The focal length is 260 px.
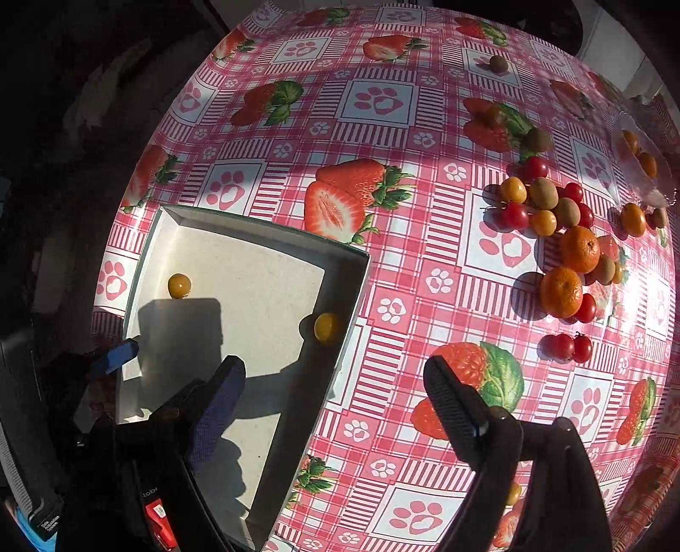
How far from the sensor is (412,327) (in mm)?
178

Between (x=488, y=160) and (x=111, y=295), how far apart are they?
0.41 metres

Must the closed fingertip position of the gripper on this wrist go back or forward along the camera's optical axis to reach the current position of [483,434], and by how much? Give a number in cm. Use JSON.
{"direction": "back", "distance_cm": 6.8}

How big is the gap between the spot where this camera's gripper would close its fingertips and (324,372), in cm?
6.1

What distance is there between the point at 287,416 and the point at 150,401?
17.5 centimetres

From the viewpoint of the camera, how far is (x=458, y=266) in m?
0.18

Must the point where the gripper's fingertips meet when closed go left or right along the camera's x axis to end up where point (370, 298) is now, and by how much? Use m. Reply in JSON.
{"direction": "right", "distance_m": 0.025}

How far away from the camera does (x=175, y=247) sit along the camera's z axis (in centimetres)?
23.5

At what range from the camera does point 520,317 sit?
160 millimetres

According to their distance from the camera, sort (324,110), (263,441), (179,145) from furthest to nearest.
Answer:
(179,145) → (324,110) → (263,441)

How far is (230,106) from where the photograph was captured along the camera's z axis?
250 millimetres

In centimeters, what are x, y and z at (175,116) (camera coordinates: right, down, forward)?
(-19.7, -21.5, 22.8)

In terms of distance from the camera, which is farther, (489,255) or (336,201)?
(336,201)

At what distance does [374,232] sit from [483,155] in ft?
0.42

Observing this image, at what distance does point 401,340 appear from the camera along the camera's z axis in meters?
0.18

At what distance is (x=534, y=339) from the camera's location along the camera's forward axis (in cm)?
15.5

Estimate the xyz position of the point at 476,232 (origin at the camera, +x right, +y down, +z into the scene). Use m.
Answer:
(0.110, -0.044, 0.176)

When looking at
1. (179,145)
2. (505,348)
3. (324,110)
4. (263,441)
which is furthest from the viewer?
(179,145)

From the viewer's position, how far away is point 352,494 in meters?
0.17

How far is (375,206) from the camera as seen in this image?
197 mm

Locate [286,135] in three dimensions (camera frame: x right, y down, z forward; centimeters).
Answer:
(-4.7, -15.3, 22.4)

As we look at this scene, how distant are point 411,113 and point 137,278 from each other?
12.23 inches

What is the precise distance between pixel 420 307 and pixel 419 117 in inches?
6.92

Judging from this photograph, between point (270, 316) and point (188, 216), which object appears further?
point (188, 216)

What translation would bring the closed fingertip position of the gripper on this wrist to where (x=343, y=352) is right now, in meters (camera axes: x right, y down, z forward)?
(0.005, 0.002, 0.026)
